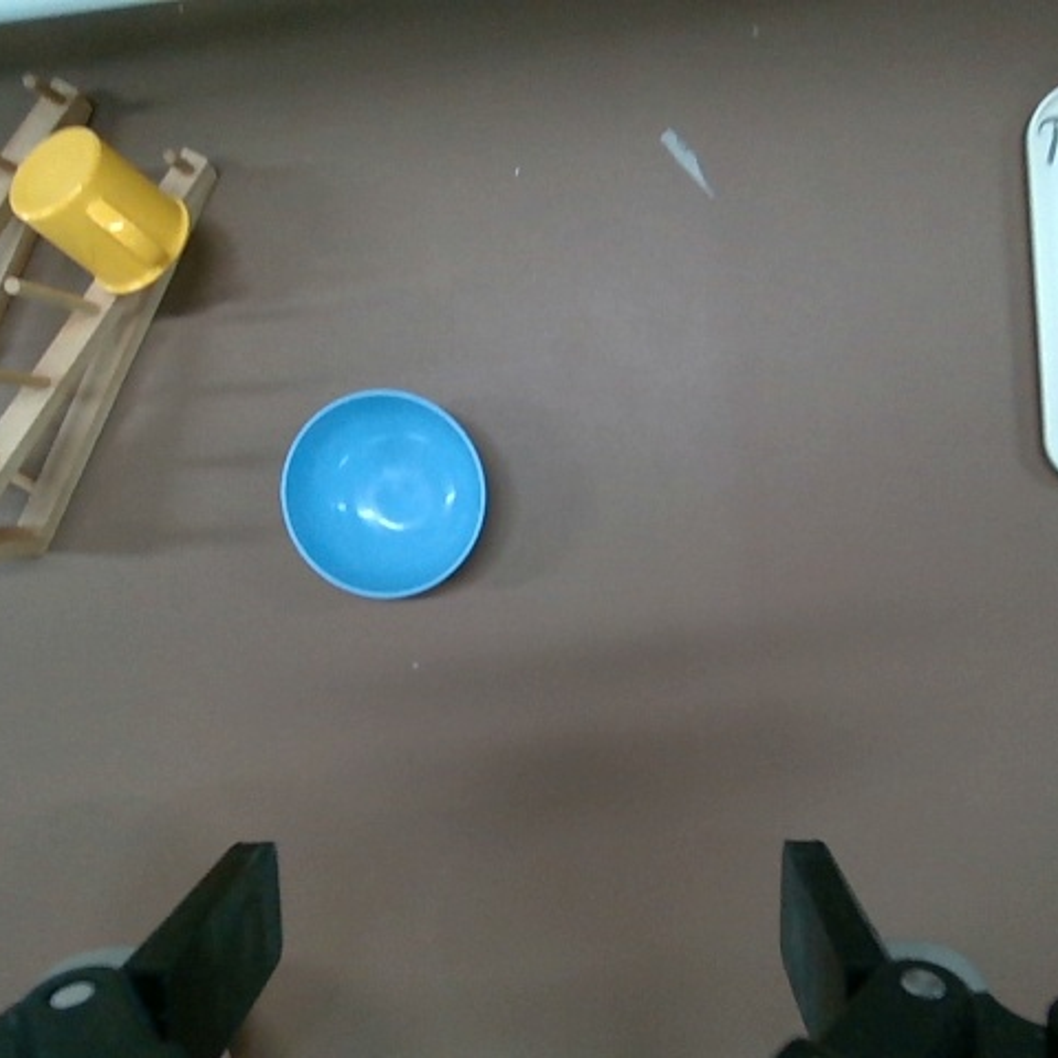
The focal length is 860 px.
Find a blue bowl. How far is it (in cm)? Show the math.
Location: (382, 479)
Edge pixels: (310, 421), (456, 568)
Apparent span = sqrt((456 - 310)**2 + (568 - 421)**2) = 207 px
Real span ~ 13.6 cm
Depth = focal length * real span / apparent span = 860 * 13.6 / 207 = 56.5 cm
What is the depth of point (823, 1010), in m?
0.122
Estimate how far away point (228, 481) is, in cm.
60.8
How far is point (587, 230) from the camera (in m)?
0.583
